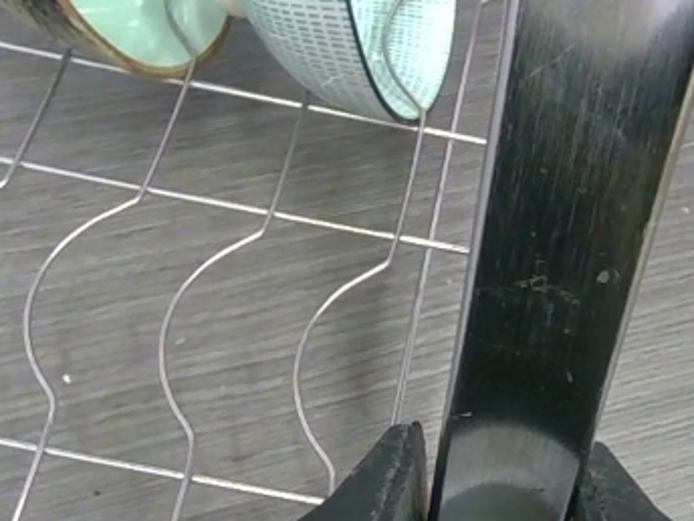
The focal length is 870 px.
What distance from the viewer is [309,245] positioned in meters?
0.315

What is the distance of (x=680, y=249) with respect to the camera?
0.308 m

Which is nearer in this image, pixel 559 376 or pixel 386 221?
pixel 559 376

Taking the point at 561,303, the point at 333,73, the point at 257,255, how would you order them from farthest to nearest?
the point at 257,255 > the point at 333,73 > the point at 561,303

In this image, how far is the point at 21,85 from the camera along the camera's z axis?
35.3cm

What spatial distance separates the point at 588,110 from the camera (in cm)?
9.1

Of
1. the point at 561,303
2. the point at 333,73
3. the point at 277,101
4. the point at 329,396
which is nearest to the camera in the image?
the point at 561,303

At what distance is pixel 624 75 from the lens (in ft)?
0.291

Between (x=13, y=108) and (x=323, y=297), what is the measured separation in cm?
13.7

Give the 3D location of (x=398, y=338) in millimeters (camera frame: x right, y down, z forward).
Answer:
(18, 26, 296)

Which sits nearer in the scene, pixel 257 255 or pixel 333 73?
pixel 333 73

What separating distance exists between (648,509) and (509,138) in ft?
0.152

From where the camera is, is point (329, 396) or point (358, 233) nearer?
point (329, 396)

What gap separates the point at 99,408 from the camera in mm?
289

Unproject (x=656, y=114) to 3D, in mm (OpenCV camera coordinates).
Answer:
(33, -16, 90)

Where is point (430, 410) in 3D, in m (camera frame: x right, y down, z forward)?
(0.028, 0.049, 0.284)

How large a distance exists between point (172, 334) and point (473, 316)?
0.688 feet

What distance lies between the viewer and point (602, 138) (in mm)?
92

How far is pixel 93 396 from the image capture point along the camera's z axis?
11.47 inches

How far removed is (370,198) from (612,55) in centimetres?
23.6

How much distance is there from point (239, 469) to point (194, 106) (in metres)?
0.142

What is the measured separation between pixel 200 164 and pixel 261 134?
0.025 m

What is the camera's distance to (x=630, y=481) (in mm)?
109
